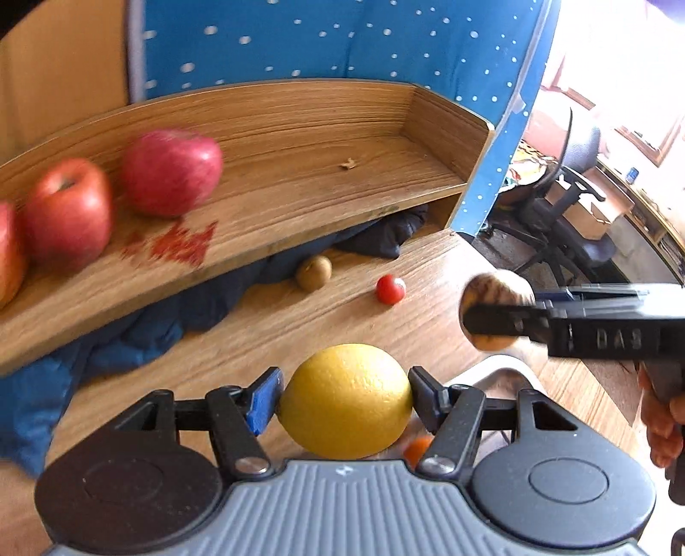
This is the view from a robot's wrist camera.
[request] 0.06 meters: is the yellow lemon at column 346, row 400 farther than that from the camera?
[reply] yes
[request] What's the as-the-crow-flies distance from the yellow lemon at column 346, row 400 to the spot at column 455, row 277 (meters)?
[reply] ~0.230 meters
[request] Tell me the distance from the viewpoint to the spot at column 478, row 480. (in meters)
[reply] ~0.053 meters
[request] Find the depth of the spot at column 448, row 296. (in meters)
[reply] ~0.289 meters
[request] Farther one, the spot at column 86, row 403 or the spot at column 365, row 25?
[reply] the spot at column 365, row 25
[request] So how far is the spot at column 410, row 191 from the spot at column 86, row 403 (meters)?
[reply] ~0.313 meters
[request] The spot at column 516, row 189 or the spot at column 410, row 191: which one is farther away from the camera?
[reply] the spot at column 516, row 189
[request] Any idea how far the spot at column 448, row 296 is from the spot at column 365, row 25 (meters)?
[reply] ~0.275 meters
